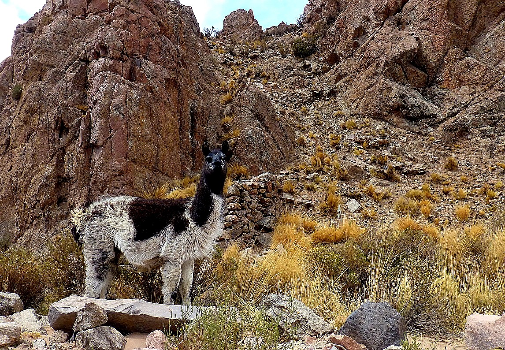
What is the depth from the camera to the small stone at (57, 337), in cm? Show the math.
Edges: (48, 338), (68, 335)
Real span across the view: about 19.4 cm
Span in the image = sqrt((68 - 48)^2 + (338 - 335)^2) = 20 px
Focal length: about 330 px
Distance from the camera = focal length * real span / span in the image = 330 * 19.4 / 20 = 320.1 cm
